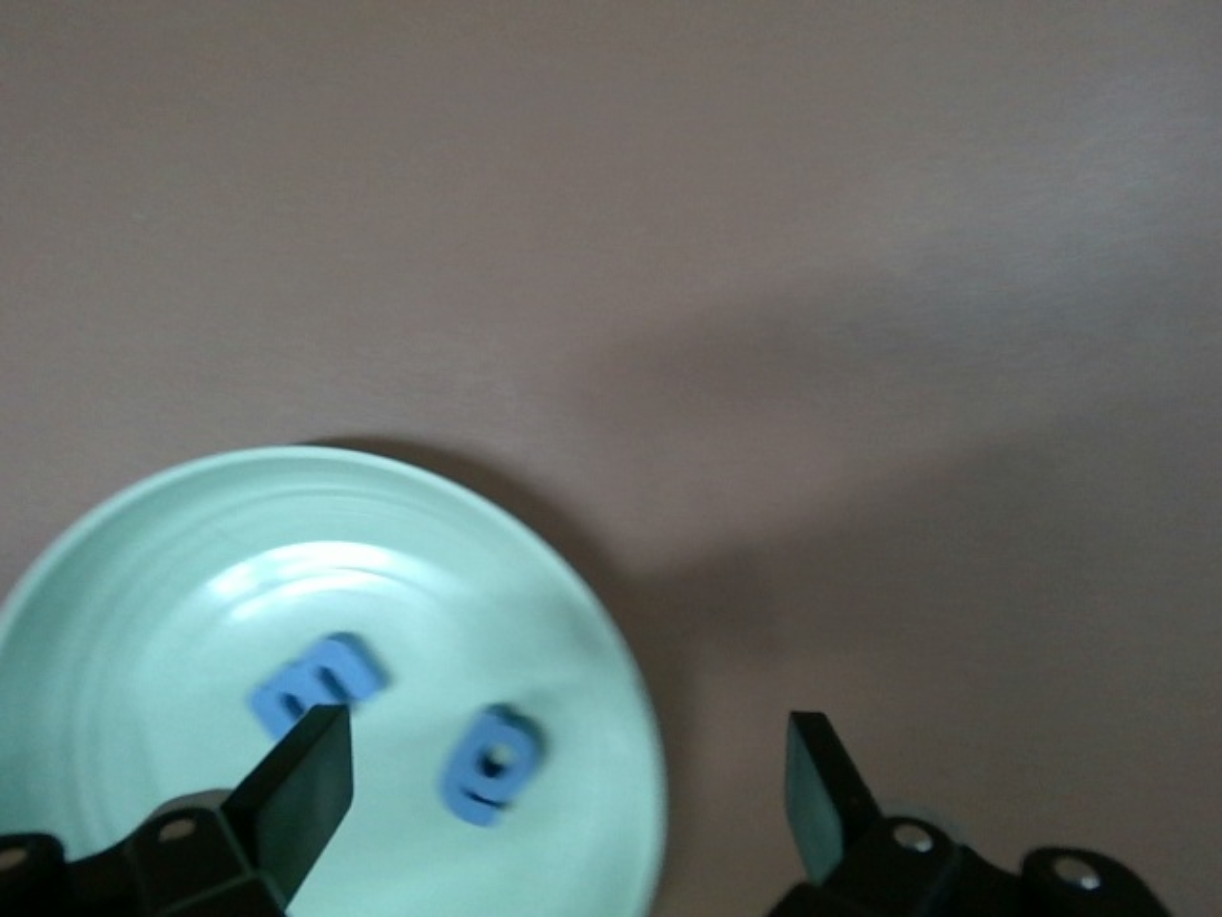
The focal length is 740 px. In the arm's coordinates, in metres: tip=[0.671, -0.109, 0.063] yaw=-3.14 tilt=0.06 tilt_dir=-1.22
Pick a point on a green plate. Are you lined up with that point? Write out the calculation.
Green plate: pixel (142, 631)
Going straight down, the gripper lands at: (585, 673)
Error right in the image ≈ -0.138 m
Error up in the image ≈ 0.011 m
Image right, in the arm's axes = (cos(yaw), sin(yaw)) = (cos(-3.14), sin(-3.14)) = (-1.000, -0.002)
Image up, in the arm's axes = (-sin(yaw), cos(yaw)) = (0.002, -1.000)
Move = error right × image right + error up × image up = -0.138 × (-1.000, -0.002) + 0.011 × (0.002, -1.000) = (0.138, -0.011) m
Target = tip + move = (0.671, -0.109) + (0.138, -0.011) = (0.809, -0.120) m
Length of the move = √(0.138² + (-0.011)²) = 0.138 m
Lined up (within 0.02 m)? 0.138 ≥ 0.02, so no
